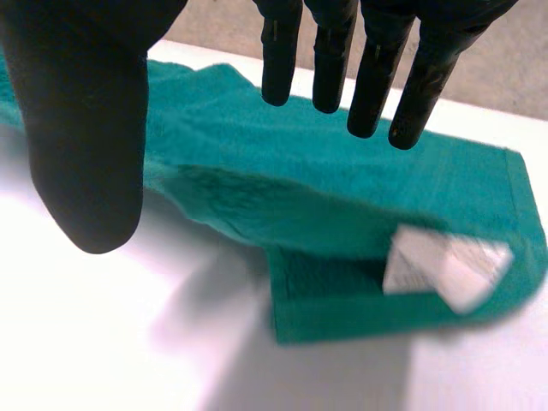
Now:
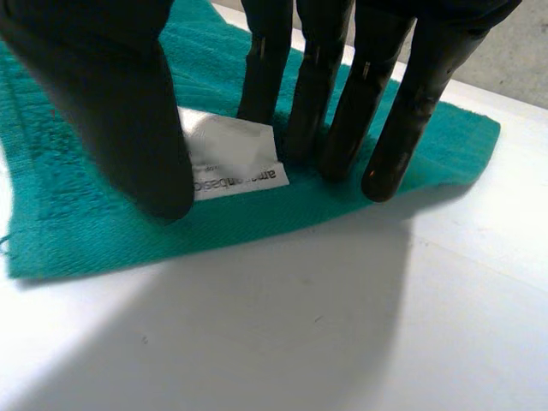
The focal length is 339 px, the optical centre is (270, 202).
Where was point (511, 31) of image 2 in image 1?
[518, 55]
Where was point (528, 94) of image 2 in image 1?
[543, 112]
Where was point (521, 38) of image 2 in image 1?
[528, 61]
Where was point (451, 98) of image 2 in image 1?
[466, 130]
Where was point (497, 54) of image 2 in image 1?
[507, 77]
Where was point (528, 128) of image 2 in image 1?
[545, 155]
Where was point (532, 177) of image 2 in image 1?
out of view
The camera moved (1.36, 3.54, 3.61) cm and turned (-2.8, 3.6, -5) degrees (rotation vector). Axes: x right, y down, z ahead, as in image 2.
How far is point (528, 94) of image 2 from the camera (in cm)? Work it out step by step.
In image 1: (543, 112)
Lens distortion: small
Without the rotation = (543, 112) rotated by (2.8, -3.6, 5) degrees = (520, 121)
Parallax in y = 121 − 94 = 27 px
Pixels from centre = 121 − 202 = -81 px
Depth = (focal length × move down − pixels from centre × move ahead) / parallax = (339 × 3.54 − (-81) × 3.61) / 27 = (1200.06 − (-292.41)) / 27 = 1492.47 / 27 = 55.3 cm
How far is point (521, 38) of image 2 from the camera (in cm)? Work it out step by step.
In image 1: (528, 61)
Lens distortion: small
Without the rotation = (528, 61) rotated by (2.8, -3.6, 5) degrees = (512, 70)
Parallax in y = 70 − 38 = 32 px
Pixels from centre = 70 − 202 = -132 px
Depth = (focal length × move down − pixels from centre × move ahead) / parallax = (339 × 3.54 − (-132) × 3.61) / 32 = (1200.06 − (-476.52)) / 32 = 1676.58 / 32 = 52.4 cm
